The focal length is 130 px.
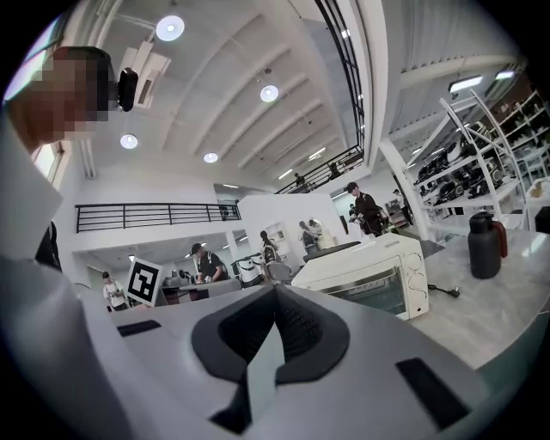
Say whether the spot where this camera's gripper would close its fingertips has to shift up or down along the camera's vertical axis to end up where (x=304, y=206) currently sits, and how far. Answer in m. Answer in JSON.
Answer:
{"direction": "up", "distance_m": 0.578}

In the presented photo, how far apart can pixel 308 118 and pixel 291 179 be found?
3.906m

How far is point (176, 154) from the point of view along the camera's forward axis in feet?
14.624

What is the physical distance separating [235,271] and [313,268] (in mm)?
4484

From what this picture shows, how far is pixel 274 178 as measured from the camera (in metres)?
8.810

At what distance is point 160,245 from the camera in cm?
360.4

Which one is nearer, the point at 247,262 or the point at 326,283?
the point at 326,283

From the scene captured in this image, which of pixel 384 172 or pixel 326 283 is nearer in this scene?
pixel 326 283

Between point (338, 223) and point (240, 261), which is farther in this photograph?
point (240, 261)

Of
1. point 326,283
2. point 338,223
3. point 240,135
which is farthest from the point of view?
point 240,135

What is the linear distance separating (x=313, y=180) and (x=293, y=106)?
3382 millimetres

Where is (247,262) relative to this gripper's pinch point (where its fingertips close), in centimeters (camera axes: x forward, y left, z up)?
(441.1, 103.2, -138.6)

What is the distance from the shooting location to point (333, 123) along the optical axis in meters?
5.136

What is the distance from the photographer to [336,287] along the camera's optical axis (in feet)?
1.074

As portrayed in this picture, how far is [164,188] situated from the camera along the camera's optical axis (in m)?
3.810

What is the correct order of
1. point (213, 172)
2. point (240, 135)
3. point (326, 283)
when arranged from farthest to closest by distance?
point (213, 172) > point (240, 135) > point (326, 283)

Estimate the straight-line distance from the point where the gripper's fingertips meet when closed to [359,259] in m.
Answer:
0.364

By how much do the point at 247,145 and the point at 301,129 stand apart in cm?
280.2

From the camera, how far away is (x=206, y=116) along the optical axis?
12.050 ft

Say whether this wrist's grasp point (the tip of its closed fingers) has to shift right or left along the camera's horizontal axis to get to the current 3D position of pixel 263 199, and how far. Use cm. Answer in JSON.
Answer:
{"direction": "left", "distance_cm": 48.5}

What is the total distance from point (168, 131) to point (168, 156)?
1150 mm

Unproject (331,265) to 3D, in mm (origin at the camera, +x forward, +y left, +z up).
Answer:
(416, -190, -149)

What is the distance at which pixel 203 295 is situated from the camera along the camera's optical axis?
16.4cm

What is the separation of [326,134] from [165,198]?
828.3 centimetres

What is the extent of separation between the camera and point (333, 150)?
705.2 cm

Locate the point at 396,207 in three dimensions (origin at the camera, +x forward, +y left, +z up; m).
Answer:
(4.254, -5.015, 0.628)

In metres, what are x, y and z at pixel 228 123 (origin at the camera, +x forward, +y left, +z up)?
(4.349, 1.933, 4.024)
